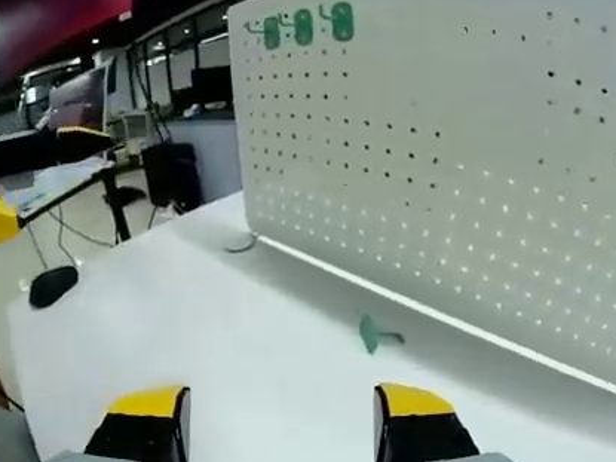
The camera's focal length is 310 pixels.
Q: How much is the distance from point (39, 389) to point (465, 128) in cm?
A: 51.5 cm.
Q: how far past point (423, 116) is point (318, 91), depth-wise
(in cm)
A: 6.2 cm.
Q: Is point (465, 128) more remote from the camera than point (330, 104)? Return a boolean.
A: False
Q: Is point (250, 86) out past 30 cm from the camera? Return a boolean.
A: True
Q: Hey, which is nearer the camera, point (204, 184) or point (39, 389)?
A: Point (39, 389).
